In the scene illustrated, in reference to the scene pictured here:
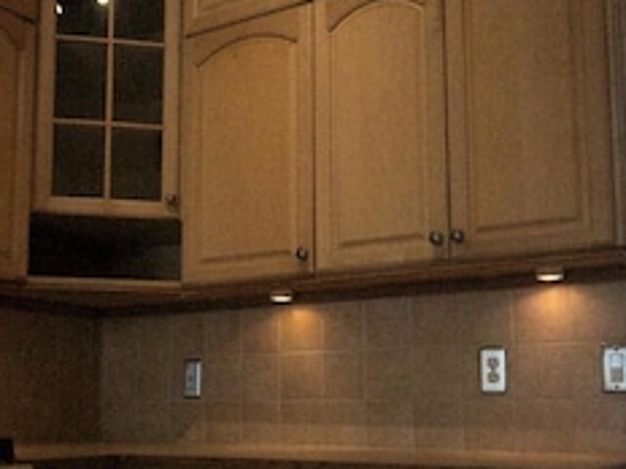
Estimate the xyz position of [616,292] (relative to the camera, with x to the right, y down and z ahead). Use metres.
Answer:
(0.77, 0.15, 2.08)

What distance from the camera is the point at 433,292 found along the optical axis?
2322 mm

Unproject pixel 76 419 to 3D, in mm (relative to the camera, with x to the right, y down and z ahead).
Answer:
(-794, 626, 2687)

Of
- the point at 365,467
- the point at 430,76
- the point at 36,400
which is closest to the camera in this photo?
the point at 365,467

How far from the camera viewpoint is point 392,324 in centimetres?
238

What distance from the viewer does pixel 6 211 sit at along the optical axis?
7.25ft

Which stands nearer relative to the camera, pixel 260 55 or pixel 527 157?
pixel 527 157

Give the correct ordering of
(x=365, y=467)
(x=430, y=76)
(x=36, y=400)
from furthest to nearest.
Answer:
(x=36, y=400), (x=430, y=76), (x=365, y=467)

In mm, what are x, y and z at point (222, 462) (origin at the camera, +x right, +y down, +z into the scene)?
(-217, 549, 1906)

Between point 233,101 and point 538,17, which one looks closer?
point 538,17

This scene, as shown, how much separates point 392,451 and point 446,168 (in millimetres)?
762

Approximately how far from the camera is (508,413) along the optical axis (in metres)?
2.15

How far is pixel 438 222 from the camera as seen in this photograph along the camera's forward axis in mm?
2028

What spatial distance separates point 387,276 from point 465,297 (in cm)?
28

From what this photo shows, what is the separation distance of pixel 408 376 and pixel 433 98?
2.56ft

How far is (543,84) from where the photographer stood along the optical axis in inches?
77.3

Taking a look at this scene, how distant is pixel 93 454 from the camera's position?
6.62ft

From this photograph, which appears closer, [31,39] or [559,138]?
[559,138]

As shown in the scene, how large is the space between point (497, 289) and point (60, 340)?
1434 millimetres

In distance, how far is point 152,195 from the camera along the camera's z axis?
95.5 inches

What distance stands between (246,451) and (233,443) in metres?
0.54

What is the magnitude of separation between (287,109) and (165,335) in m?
0.92

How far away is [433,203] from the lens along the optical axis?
204 cm
